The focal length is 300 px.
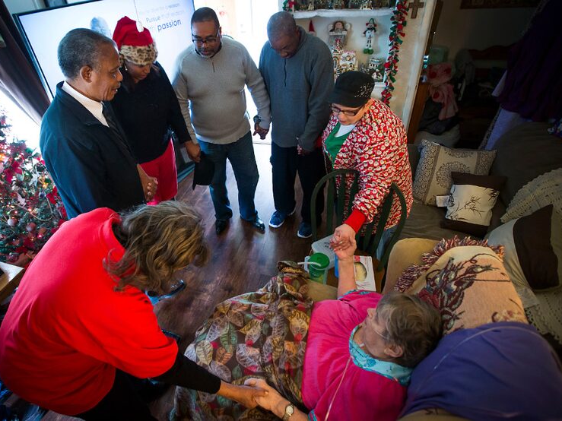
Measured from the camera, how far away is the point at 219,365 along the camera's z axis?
3.70 ft

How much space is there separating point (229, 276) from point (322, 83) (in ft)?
5.02

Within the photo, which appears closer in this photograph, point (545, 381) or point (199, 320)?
point (545, 381)

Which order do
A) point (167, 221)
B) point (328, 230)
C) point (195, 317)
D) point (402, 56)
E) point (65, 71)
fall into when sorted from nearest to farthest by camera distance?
point (167, 221)
point (65, 71)
point (328, 230)
point (195, 317)
point (402, 56)

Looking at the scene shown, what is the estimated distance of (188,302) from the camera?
6.87ft

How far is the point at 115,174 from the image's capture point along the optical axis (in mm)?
1458

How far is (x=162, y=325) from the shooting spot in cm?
195

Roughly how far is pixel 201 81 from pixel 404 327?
1.84 metres

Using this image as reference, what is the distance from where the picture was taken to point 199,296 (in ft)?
6.99

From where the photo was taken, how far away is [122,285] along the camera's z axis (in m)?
0.81

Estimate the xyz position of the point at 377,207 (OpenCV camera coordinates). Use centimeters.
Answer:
(46, -2, 144)

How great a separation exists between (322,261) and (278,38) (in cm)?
135

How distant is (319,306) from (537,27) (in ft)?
9.14

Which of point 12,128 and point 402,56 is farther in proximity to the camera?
point 402,56

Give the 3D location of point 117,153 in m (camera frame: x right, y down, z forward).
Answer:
(-0.81, -0.28, 1.43)

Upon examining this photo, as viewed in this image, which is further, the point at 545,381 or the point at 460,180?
the point at 460,180

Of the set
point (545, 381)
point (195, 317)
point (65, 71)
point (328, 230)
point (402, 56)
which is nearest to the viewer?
point (545, 381)

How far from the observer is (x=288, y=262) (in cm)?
143

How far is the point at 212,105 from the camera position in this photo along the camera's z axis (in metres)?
2.07

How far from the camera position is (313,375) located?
1.06 meters

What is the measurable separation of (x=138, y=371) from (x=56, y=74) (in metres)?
2.18

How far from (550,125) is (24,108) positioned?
377 centimetres

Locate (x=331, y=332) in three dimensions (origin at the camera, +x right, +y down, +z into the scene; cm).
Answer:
(19, 47, 114)
